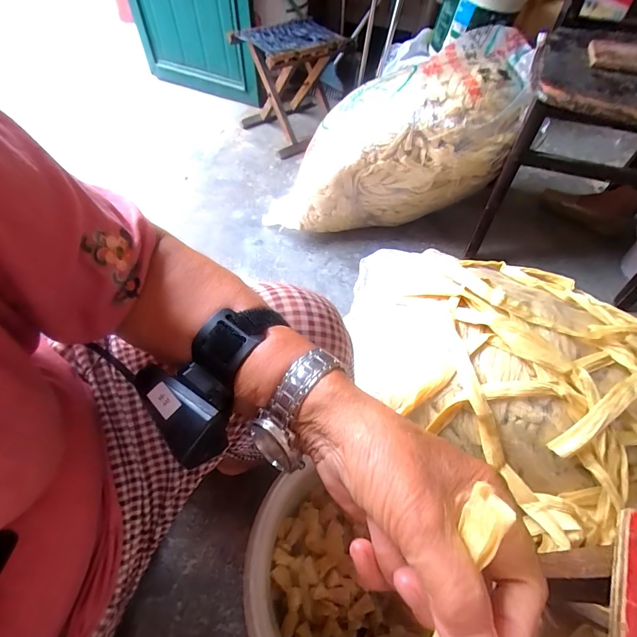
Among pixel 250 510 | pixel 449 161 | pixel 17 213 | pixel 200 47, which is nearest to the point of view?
pixel 17 213

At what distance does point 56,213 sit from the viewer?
0.606 ft

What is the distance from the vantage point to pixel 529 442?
477mm

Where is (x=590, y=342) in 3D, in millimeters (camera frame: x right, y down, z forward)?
(387, 35, 515)

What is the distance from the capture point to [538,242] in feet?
3.415

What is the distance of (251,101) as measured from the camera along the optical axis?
56.00 inches

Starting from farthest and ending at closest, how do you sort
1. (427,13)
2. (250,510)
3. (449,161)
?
(427,13) → (449,161) → (250,510)

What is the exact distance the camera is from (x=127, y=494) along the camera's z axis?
11.06 inches

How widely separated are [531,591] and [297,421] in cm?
12.5

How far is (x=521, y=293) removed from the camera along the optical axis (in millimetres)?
606

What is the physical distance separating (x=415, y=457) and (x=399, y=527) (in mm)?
29

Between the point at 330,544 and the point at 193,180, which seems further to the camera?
the point at 193,180

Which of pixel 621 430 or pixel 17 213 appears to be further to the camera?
pixel 621 430

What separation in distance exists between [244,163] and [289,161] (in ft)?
0.495

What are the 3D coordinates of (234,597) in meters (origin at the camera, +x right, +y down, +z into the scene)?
(-0.123, 0.411, 0.532)

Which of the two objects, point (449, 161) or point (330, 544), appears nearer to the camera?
point (330, 544)

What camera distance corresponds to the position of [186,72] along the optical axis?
1491 millimetres

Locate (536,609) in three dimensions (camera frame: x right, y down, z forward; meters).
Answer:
(0.088, 0.118, 0.147)

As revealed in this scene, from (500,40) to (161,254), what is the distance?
3.347 ft

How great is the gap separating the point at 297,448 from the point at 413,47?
1602 mm

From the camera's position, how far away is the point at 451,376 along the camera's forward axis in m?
0.515

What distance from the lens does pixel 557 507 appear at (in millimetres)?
451

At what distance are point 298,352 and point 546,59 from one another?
2.958ft
